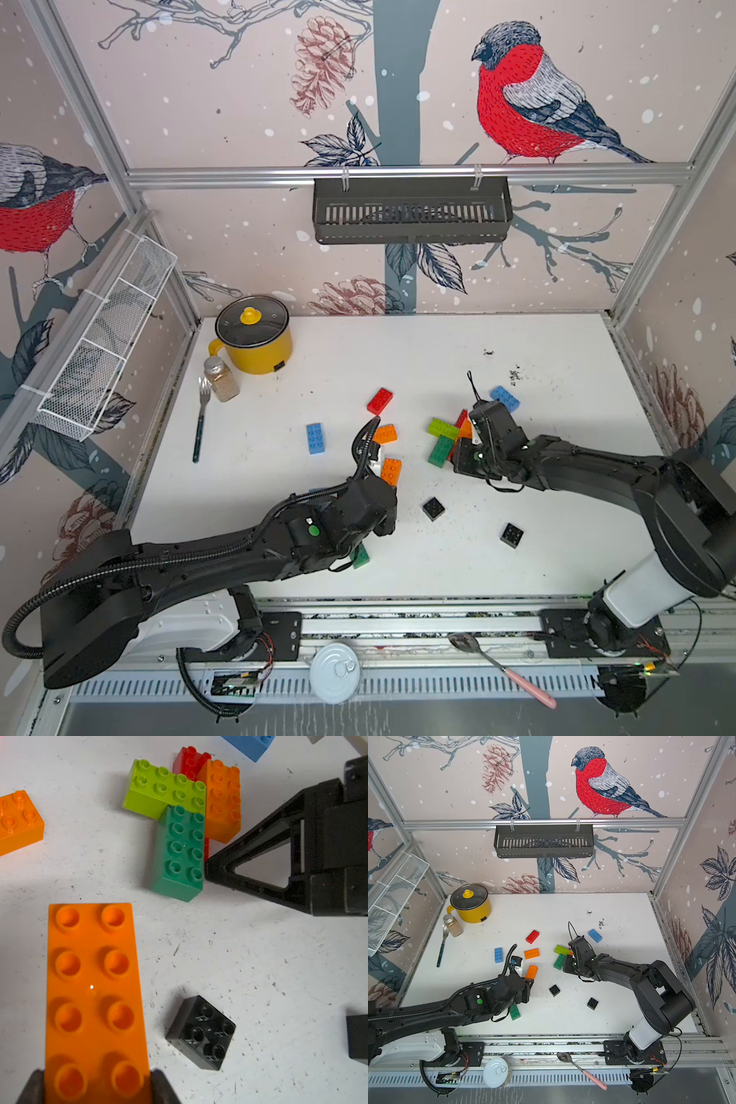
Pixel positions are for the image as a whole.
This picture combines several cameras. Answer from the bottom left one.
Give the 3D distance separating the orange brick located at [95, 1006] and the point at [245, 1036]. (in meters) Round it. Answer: 0.17 m.
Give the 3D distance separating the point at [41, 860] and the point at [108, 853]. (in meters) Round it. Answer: 0.06 m.
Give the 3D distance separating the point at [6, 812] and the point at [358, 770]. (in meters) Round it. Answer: 0.20 m.
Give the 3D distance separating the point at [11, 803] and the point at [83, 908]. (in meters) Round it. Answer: 0.14 m.
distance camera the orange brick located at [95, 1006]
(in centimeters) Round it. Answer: 9 cm.
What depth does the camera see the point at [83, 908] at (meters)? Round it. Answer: 0.10 m.
